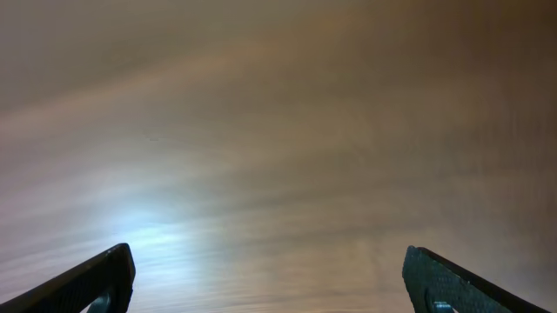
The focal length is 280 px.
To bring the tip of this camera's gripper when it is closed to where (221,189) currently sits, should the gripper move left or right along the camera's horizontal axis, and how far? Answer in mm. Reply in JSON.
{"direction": "left", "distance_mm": 62}

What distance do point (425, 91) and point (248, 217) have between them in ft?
0.76

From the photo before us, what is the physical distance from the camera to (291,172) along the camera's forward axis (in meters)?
0.31

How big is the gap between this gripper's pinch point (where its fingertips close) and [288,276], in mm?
212

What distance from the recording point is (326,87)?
322 millimetres

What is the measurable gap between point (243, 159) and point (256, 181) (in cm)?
3.0

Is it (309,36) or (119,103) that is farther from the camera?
(119,103)

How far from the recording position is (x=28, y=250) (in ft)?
1.19

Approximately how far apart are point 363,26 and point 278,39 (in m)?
0.10

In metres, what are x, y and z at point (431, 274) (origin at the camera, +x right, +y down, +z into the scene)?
(0.044, 0.034, 0.080)

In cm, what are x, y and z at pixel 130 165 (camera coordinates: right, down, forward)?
(-18.6, 1.3, 35.8)

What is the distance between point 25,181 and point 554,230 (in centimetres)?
61.3

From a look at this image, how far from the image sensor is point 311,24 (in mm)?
344

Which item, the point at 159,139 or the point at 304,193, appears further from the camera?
the point at 159,139

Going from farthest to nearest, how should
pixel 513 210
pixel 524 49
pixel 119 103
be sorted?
pixel 119 103
pixel 524 49
pixel 513 210

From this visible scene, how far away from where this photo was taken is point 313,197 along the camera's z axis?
29.9 centimetres

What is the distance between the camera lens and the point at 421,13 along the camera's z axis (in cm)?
31.6

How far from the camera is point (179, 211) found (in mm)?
329

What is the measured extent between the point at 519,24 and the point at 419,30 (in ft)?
0.31

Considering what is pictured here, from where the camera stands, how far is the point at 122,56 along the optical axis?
0.38 meters

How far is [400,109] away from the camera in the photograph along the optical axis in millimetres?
299

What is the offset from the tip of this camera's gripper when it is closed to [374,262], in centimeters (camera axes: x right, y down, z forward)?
(9.6, 6.8, 17.7)

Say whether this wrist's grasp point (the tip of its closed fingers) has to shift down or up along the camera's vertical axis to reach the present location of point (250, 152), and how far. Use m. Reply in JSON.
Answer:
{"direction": "up", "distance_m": 0.038}

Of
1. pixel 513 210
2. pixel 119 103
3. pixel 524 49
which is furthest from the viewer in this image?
pixel 119 103

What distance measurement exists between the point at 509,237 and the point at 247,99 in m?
0.30

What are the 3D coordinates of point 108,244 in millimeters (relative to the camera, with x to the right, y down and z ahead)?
(-203, 108, 340)

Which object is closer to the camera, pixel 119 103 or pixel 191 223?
pixel 191 223
